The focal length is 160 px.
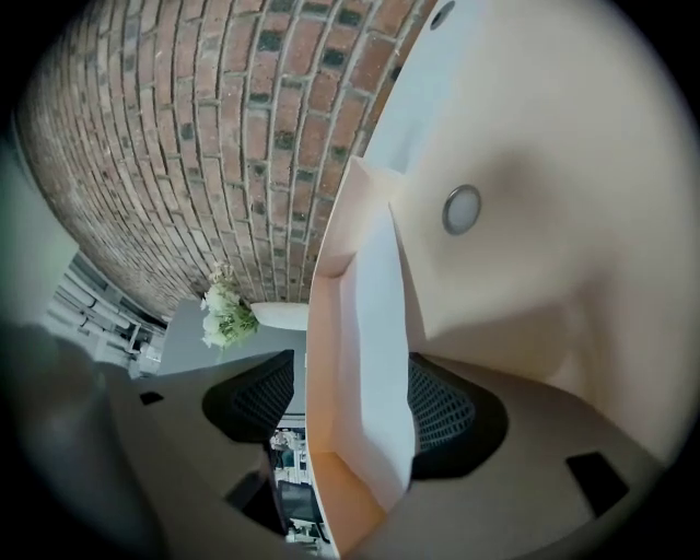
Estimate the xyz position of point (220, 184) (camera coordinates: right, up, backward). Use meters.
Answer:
(-0.332, 0.232, -0.328)

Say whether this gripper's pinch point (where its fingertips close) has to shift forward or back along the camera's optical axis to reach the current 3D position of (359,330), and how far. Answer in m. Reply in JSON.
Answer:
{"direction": "forward", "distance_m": 0.096}

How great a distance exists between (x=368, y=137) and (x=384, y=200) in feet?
0.759

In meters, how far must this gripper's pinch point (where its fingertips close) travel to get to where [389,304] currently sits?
0.065

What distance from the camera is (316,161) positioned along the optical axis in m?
0.321

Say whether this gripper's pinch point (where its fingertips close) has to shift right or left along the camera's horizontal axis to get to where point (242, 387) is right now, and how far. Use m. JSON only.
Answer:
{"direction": "left", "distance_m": 0.031}

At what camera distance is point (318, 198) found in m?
0.400

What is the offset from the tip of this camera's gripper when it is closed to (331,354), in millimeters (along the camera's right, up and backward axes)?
(-20, -55, -109)

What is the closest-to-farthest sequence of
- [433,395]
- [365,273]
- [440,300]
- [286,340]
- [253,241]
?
[433,395]
[440,300]
[365,273]
[253,241]
[286,340]

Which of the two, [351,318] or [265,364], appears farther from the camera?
[351,318]

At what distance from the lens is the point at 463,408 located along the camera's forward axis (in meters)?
0.042

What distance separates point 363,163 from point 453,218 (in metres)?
0.094

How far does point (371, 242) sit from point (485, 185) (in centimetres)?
14.4

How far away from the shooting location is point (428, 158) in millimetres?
114

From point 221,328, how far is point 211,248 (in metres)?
0.378

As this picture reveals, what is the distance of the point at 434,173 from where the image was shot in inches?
4.18

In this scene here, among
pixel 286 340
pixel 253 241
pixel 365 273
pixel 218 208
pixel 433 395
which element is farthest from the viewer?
pixel 286 340

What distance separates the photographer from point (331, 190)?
0.384m

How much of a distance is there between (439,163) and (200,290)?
1.135m

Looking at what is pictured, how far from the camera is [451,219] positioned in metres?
0.090

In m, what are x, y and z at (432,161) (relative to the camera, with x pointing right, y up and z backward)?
(0.064, 0.090, -0.109)

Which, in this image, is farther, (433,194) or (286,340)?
(286,340)

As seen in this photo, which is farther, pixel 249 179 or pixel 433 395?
pixel 249 179

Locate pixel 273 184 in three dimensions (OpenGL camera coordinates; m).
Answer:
(-0.187, 0.222, -0.354)

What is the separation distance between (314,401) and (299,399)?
2.100ft

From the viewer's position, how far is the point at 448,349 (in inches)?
3.13

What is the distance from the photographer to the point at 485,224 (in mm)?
68
